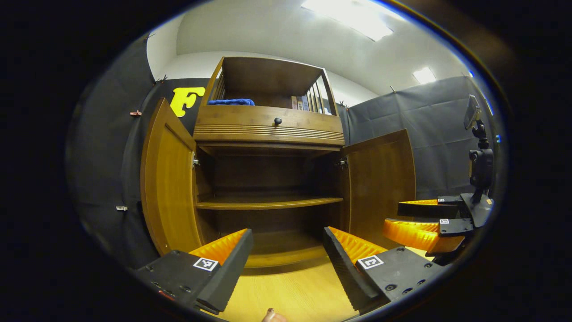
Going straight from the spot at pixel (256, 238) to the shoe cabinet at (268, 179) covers 15.2 inches.
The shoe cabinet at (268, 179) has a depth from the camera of 29.0 inches.
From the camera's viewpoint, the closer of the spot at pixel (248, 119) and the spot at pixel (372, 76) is the spot at pixel (248, 119).
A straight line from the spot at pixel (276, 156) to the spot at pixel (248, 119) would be 13.8 inches long.
